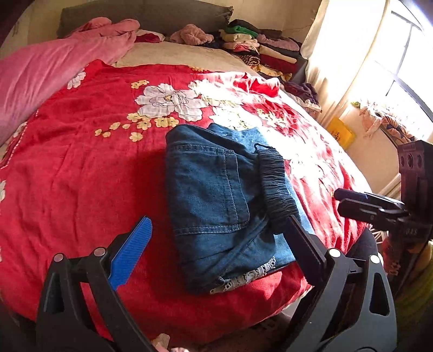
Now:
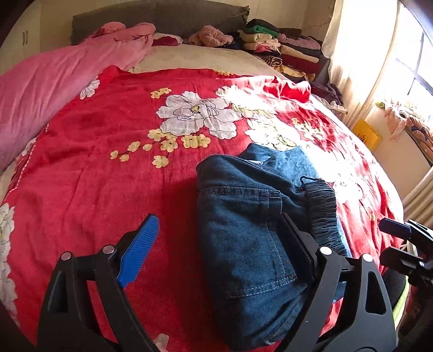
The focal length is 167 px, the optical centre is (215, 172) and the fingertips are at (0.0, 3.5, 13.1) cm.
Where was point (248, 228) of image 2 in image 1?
[206, 177]
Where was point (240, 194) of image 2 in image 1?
[201, 149]
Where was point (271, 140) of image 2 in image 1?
[233, 124]
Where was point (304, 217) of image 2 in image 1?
[255, 172]
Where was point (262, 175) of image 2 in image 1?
[219, 139]
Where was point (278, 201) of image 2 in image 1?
[232, 155]
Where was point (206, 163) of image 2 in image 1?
[173, 131]
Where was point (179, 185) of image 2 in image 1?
[150, 153]
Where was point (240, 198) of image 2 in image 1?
[200, 152]
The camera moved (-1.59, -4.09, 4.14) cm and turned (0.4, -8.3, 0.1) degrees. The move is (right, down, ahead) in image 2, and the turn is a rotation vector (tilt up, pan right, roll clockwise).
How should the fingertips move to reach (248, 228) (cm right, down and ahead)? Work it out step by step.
In image 1: (206, 177)
Lens distortion: too large to triangulate
Depth ≈ 13.8 cm
Right of the camera ≈ 2.8 cm
Down from the camera ≈ 4.9 cm
Offset = (right, down, depth) - fingertips = (2.8, 4.9, 13.8) - (0.0, 3.5, 13.1) = (2.8, 1.4, 0.7) cm
Would closing now pinch that exact spot? maybe
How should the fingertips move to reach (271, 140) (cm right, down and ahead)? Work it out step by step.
In image 1: (233, 124)
Lens distortion: small
Without the rotation = (233, 124) rotated by (-0.4, 8.3, -0.1) degrees = (258, 124)
Parallax in y = 124 - 140 = -16 px
Pixels from centre = 124 - 172 = -48 px
Depth = (focal length × move down - pixels from centre × move ahead) / parallax = (167 × (-4.09) - (-48) × 4.14) / (-16) = (-683.03 - (-198.72)) / (-16) = -484.31 / (-16) = 30.3 cm
Right of the camera ≈ 10.6 cm
Down from the camera ≈ -6.2 cm
Offset = (right, down, depth) - fingertips = (10.6, -6.2, 30.3) - (0.0, 3.5, 13.1) = (10.6, -9.7, 17.2) cm
Would closing now pinch that exact spot? no
